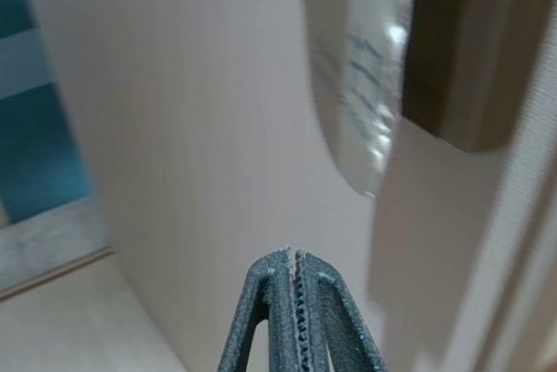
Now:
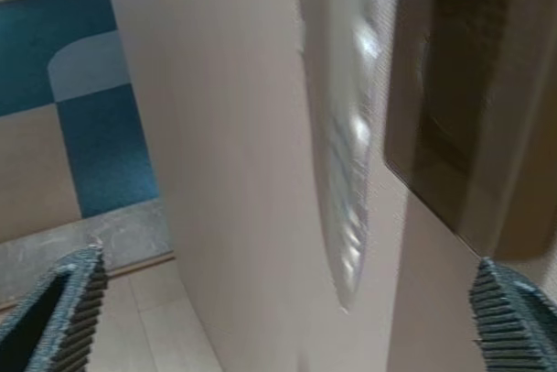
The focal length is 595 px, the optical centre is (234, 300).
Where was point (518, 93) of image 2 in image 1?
[488, 8]
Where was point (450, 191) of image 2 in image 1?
[432, 101]
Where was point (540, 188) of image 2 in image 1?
[507, 84]
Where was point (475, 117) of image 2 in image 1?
[452, 34]
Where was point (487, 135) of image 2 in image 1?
[463, 46]
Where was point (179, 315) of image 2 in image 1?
[125, 307]
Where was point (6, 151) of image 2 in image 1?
out of view
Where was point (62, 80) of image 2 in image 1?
out of view
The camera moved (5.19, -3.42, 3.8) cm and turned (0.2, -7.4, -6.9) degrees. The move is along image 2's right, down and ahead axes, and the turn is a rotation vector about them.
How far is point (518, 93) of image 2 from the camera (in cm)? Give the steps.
Match in image 1: (488, 8)
Lens distortion: small
Corrected for the turn = (488, 8) rotated by (-0.2, 7.4, 6.9) degrees = (621, 29)
Disparity in x = 621 - 518 = 103 px
Pixels from centre = 621 - 234 = 387 px
Depth = (focal length * move right - pixels from centre * move ahead) / disparity = (595 * 5.19 - 387 * 3.8) / 103 = (3088.05 - 1470.6) / 103 = 1617.45 / 103 = 15.7 cm
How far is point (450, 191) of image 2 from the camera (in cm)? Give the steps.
Match in image 1: (432, 101)
Lens distortion: small
Corrected for the turn = (432, 101) rotated by (-0.2, 7.4, 6.9) degrees = (546, 124)
Disparity in x = 546 - 450 = 96 px
Pixels from centre = 546 - 234 = 312 px
Depth = (focal length * move right - pixels from centre * move ahead) / disparity = (595 * 5.19 - 312 * 3.8) / 96 = (3088.05 - 1185.6) / 96 = 1902.45 / 96 = 19.8 cm
